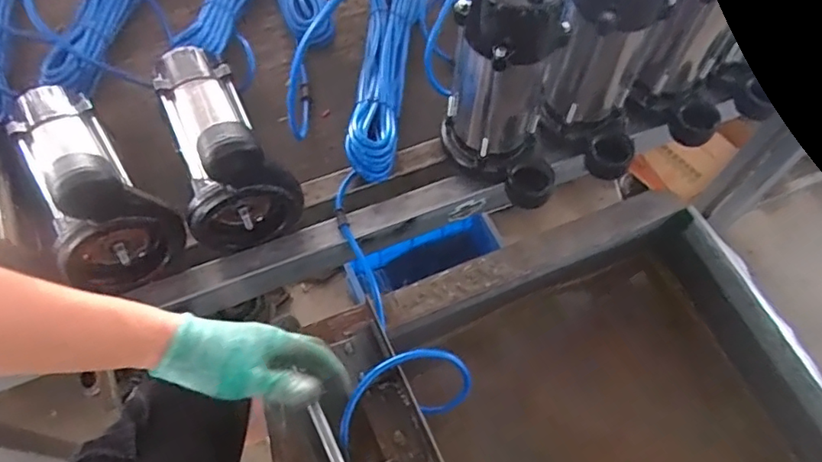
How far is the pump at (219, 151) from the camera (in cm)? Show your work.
Opposite edges: (190, 45), (242, 251)
True size ~ 23.6 cm
Apparent size = sqrt((242 - 190)**2 + (251 - 45)**2) = 212 px
Focal length ~ 540 px
Distance = focal length * true size / apparent size = 540 * 23.6 / 212 = 60.1 cm
